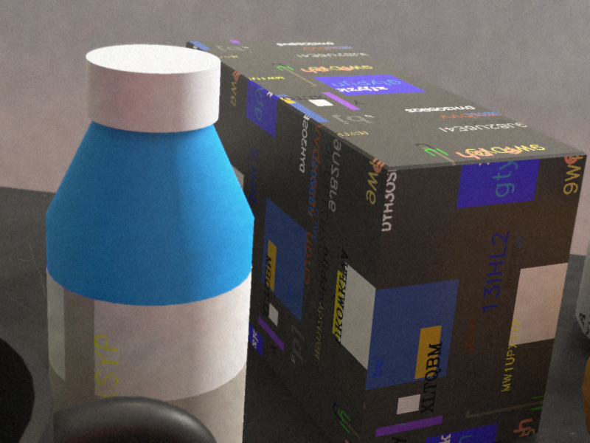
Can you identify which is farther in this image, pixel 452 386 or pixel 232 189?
pixel 452 386

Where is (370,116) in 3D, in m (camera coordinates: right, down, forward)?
(0.023, -0.032, 0.306)

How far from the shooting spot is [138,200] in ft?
0.711

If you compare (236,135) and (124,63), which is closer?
(124,63)

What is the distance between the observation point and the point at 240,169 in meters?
0.356

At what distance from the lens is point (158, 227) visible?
0.712 feet

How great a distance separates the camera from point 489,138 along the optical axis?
0.956ft

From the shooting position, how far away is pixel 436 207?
0.269 metres

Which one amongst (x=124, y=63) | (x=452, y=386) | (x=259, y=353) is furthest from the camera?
(x=259, y=353)

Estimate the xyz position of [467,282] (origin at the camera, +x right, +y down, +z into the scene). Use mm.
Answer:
(49, 17, 283)

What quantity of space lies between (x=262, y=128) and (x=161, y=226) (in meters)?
0.122

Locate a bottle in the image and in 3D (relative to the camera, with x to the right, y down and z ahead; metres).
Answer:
(151, 244), at (-0.031, 0.005, 0.216)

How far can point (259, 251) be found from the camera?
0.345 meters

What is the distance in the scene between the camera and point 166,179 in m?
0.218

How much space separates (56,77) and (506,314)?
0.434 meters

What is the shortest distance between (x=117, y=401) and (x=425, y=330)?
11.4 centimetres

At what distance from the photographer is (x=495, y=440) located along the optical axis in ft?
1.020

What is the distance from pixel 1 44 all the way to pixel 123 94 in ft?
1.536
